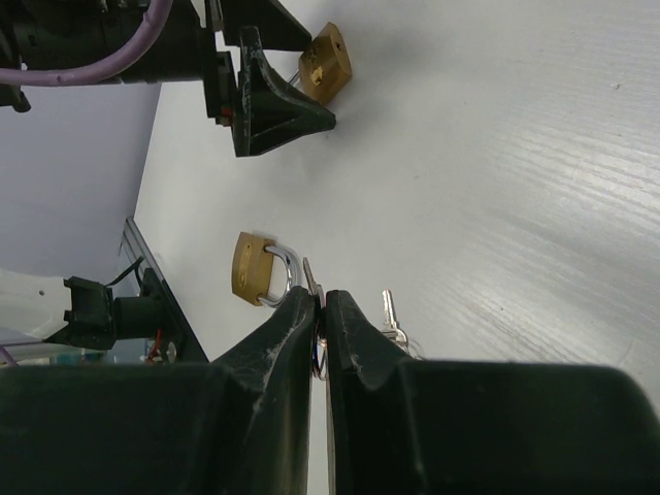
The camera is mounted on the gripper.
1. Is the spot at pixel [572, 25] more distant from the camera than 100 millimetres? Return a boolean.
True
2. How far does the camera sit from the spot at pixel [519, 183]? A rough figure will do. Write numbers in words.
Two hundred sixteen millimetres.
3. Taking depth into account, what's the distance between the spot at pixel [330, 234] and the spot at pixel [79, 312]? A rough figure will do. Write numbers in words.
Three hundred eighty-one millimetres.
